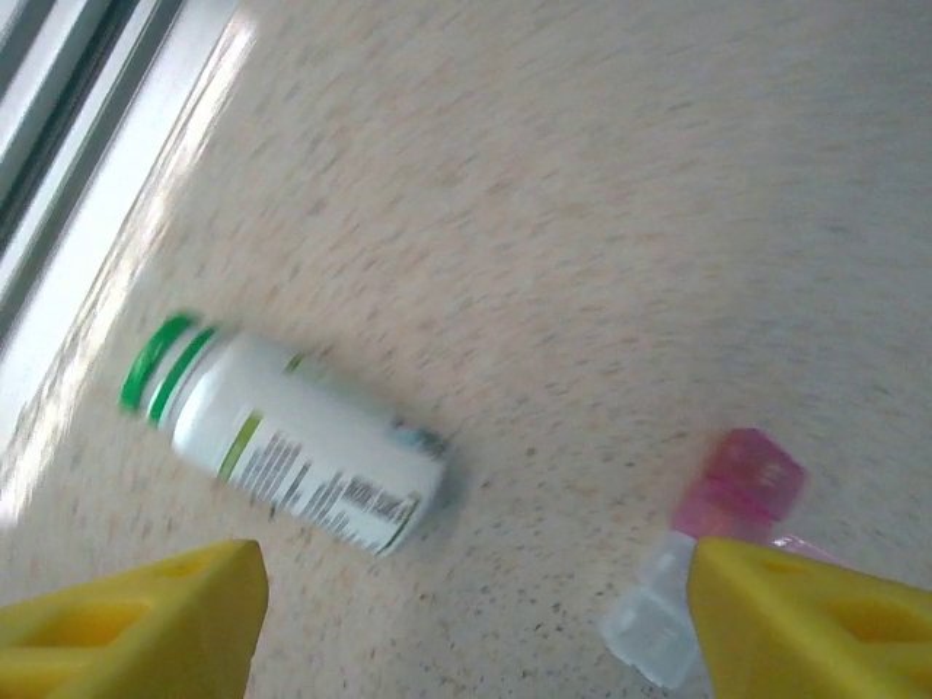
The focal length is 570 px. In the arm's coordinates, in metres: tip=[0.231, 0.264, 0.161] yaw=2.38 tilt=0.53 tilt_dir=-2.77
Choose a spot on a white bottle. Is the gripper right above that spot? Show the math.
White bottle: pixel (283, 459)
Where the gripper would land: (400, 464)
Offset right in the picture ≈ -0.038 m
Offset up in the picture ≈ 0.004 m
Picture right, in the arm's axes = (cos(yaw), sin(yaw)) = (cos(2.38), sin(2.38)) = (-0.724, 0.690)
Picture up, in the arm's axes = (-sin(yaw), cos(yaw)) = (-0.690, -0.724)
Move = offset right · picture right + offset up · picture up = -0.038 · (-0.724, 0.690) + 0.004 · (-0.690, -0.724) = (0.025, -0.029) m
Target = tip + move = (0.231, 0.264) + (0.025, -0.029) = (0.256, 0.235) m
Distance to move = √(0.025² + (-0.029)²) = 0.038 m
Lined up (within 0.02 m)? 0.038 ≥ 0.02, so no
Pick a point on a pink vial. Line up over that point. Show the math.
Pink vial: pixel (730, 497)
Where the gripper would land: (400, 464)
Offset right in the picture ≈ 0.147 m
Offset up in the picture ≈ -0.025 m
Picture right, in the arm's axes = (cos(yaw), sin(yaw)) = (cos(2.38), sin(2.38)) = (-0.724, 0.690)
Picture up, in the arm's axes = (-sin(yaw), cos(yaw)) = (-0.690, -0.724)
Move = offset right · picture right + offset up · picture up = 0.147 · (-0.724, 0.690) + (-0.025) · (-0.690, -0.724) = (-0.089, 0.120) m
Target = tip + move = (0.231, 0.264) + (-0.089, 0.120) = (0.142, 0.384) m
Distance to move = √((-0.089)² + 0.120²) = 0.149 m
Lined up to begin with (within 0.02 m)? 0.149 ≥ 0.02, so no
